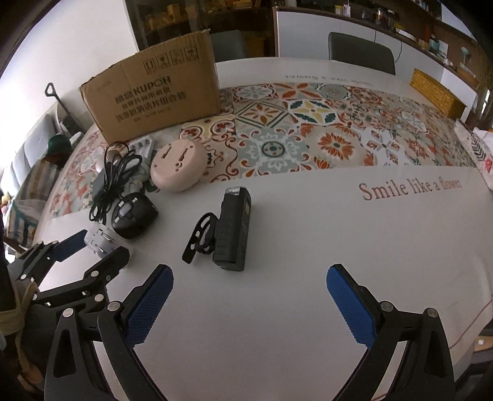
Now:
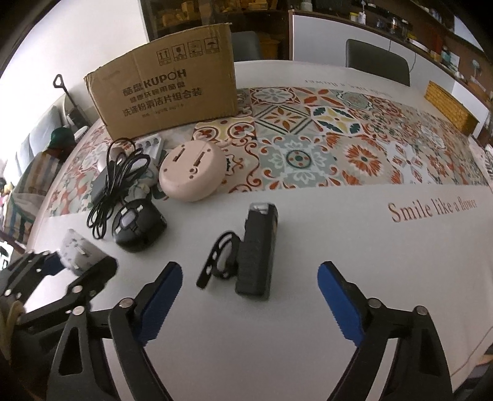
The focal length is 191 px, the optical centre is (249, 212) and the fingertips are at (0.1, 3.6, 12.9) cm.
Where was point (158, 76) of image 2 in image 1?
[146, 84]
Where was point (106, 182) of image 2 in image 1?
[104, 180]
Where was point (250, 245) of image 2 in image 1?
[224, 222]
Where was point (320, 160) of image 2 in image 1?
[293, 148]
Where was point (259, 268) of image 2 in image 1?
[232, 240]
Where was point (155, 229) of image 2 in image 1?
[148, 216]
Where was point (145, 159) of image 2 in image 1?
[138, 159]
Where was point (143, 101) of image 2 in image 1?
[134, 107]
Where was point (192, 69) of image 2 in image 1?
[175, 76]
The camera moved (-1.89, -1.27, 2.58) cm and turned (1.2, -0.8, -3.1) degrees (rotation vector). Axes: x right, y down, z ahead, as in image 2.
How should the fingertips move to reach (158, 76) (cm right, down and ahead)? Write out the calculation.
Same point in image 1: (146, 84)
Lens distortion: too large to triangulate
Depth ≈ 18.6 cm
Right of the camera ≈ -12.2 cm
Down from the camera ≈ -18.3 cm
Offset = (right, down, depth) − fingertips = (-12.2, -18.3, 18.6) − (0.1, 3.6, 12.9) = (-12.3, -21.9, 5.7) cm
Would closing now pinch that exact spot? no
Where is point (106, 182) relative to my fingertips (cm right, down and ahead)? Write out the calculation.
Same point in image 1: (104, 180)
Lens distortion: too large to triangulate
Depth ≈ 16.4 cm
Right of the camera ≈ -15.8 cm
Down from the camera ≈ -3.3 cm
Offset = (right, down, depth) − fingertips = (-15.8, -3.3, 16.4) − (0.1, 3.6, 12.9) = (-15.9, -6.9, 3.5) cm
Would closing now pinch that exact spot? no
